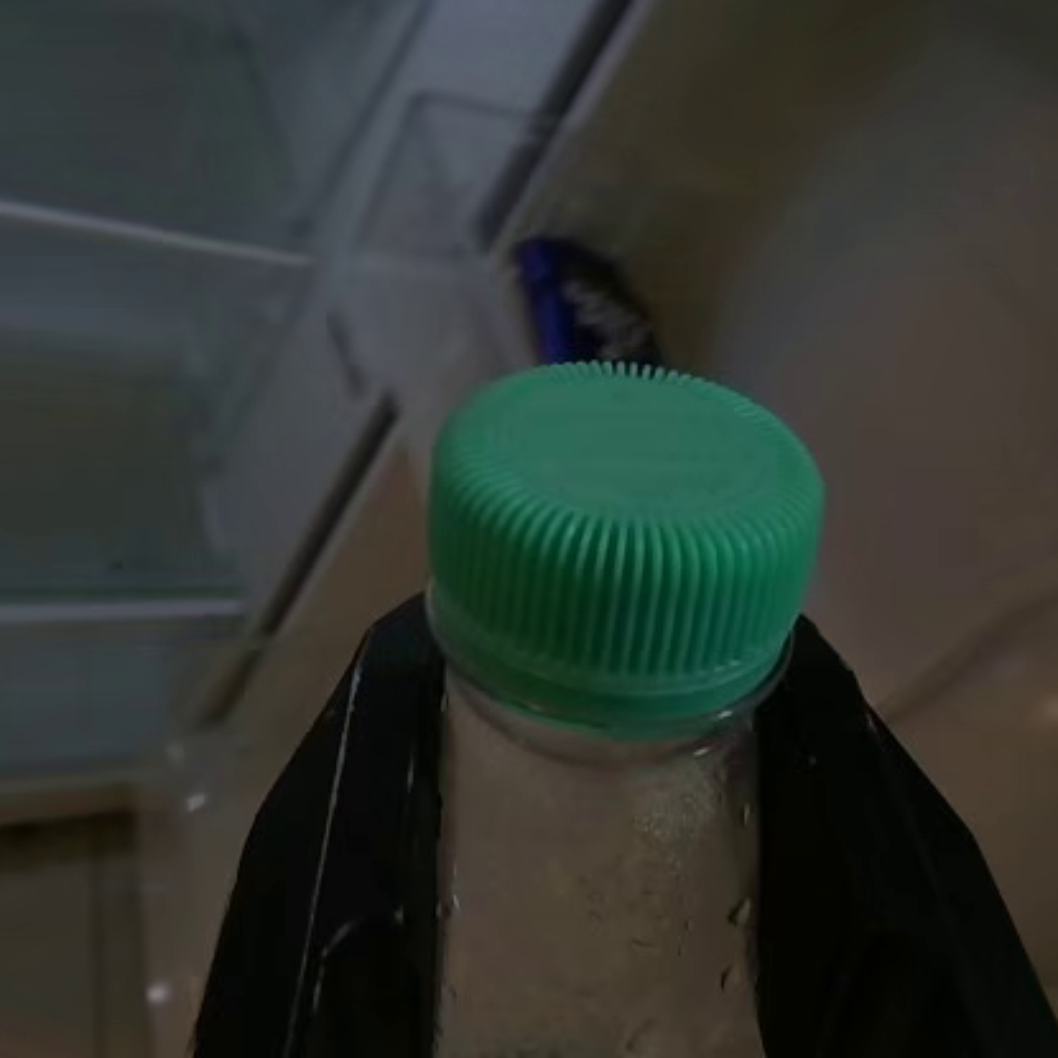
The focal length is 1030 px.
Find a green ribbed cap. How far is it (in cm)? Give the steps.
Location: (623, 516)
Edge pixels: (430, 525), (810, 573)
Apparent size = sqrt((810 - 430)^2 + (573 - 525)^2) = 383 px
Physical size: about 2.7 cm
Distance = focal length * physical size / apparent size = 1030 * 2.7 / 383 = 7.3 cm
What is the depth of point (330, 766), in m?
0.079
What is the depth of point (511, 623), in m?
0.071
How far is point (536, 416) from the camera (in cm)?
7.8
